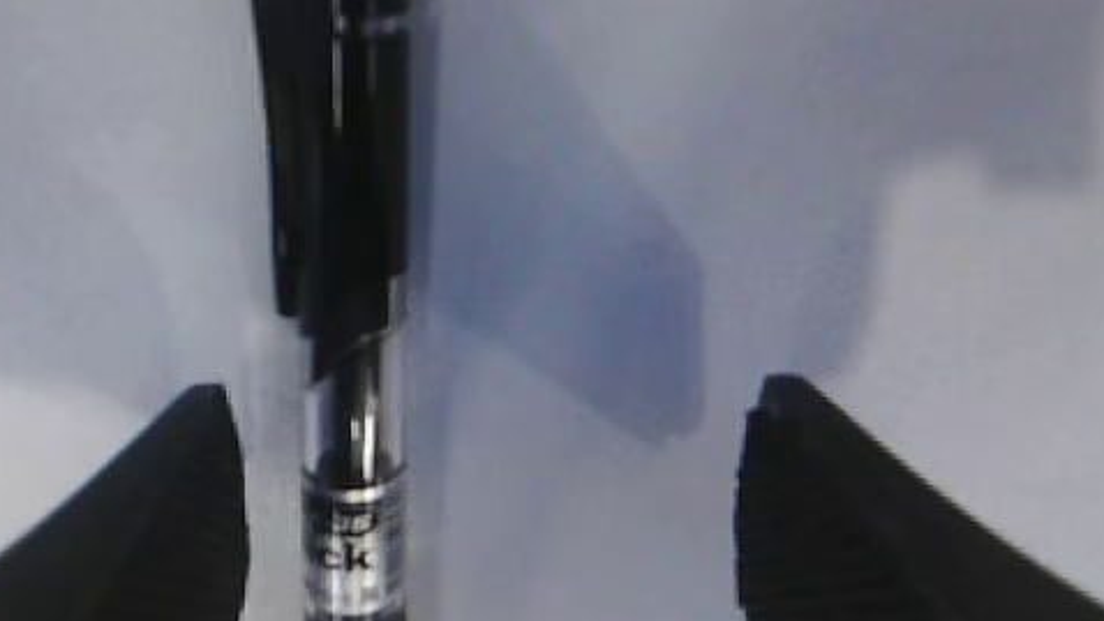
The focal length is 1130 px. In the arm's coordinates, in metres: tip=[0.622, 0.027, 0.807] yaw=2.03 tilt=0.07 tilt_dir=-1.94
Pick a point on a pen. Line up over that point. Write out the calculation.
Pen: pixel (347, 266)
Going straight down, the gripper lands at: (485, 372)
Offset right in the image ≈ -0.014 m
Offset up in the image ≈ 0.017 m
Image right, in the arm's axes = (cos(yaw), sin(yaw)) = (cos(2.03), sin(2.03)) = (-0.443, 0.896)
Image up, in the arm's axes = (-sin(yaw), cos(yaw)) = (-0.896, -0.443)
Move = offset right * image right + offset up * image up = -0.014 * (-0.443, 0.896) + 0.017 * (-0.896, -0.443) = (-0.009, -0.020) m
Goal = tip + move = (0.622, 0.027) + (-0.009, -0.020) = (0.613, 0.007) m
Distance to move = sqrt((-0.009)^2 + (-0.020)^2) = 0.022 m
Lined up before the move (within 0.02 m)? 0.022 >= 0.02, so no
